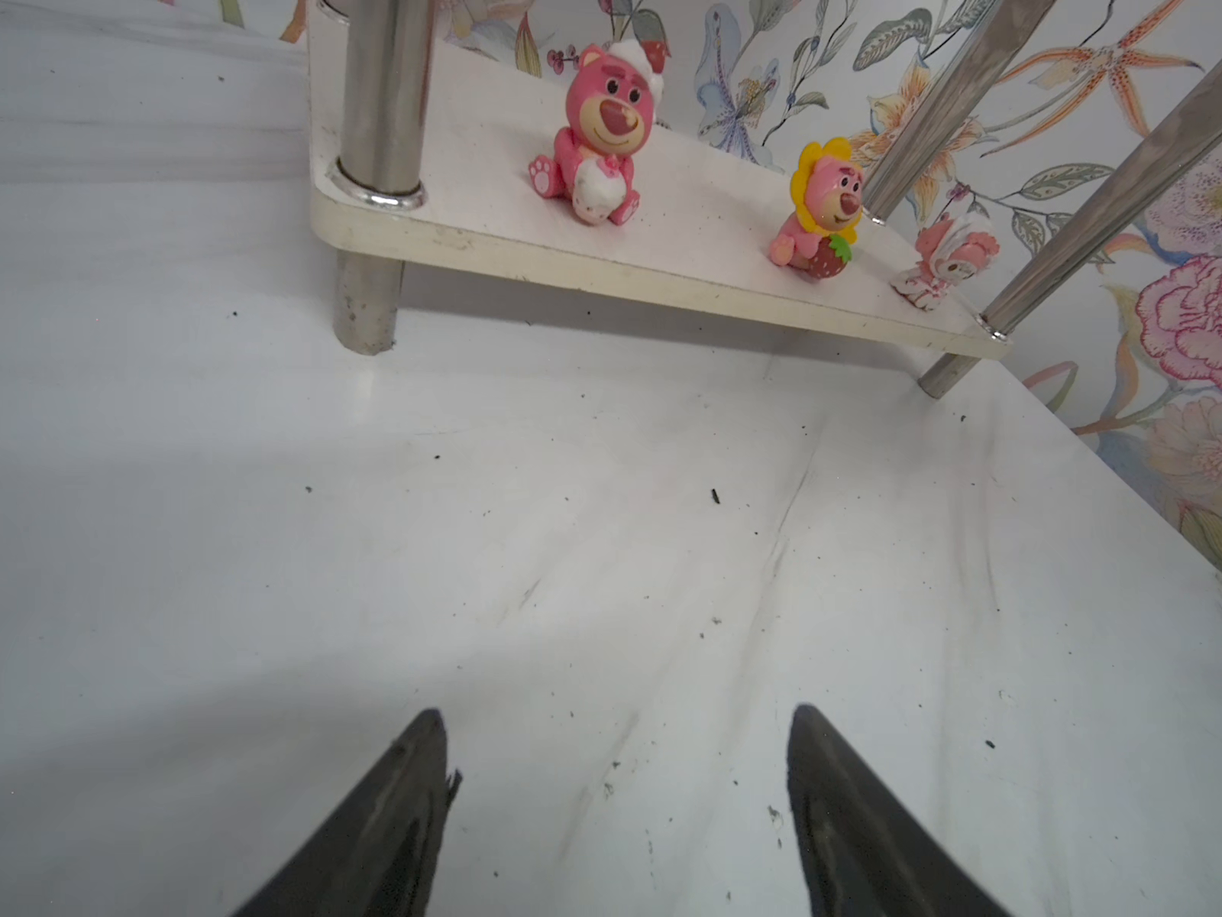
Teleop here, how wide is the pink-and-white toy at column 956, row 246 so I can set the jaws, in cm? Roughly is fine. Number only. 4
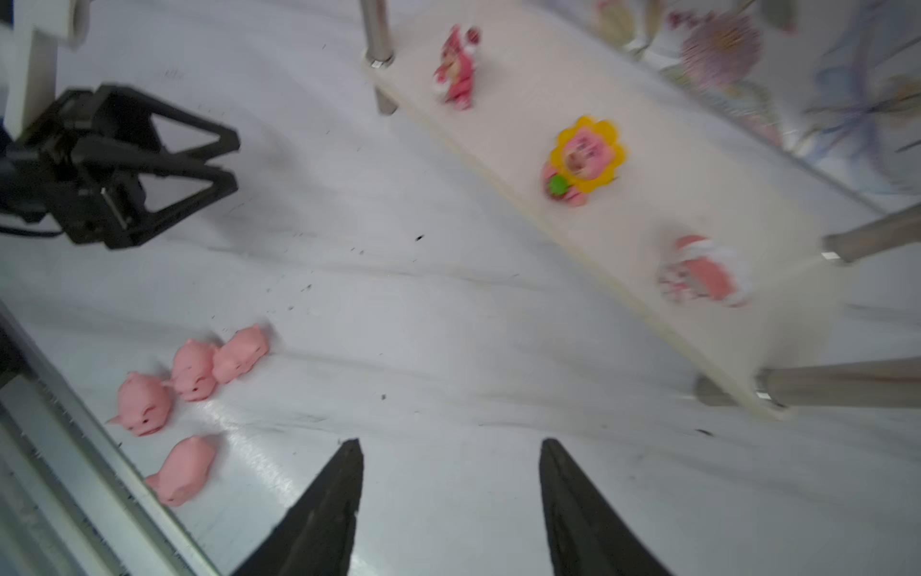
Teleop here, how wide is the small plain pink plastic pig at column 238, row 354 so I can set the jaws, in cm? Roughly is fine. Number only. 3
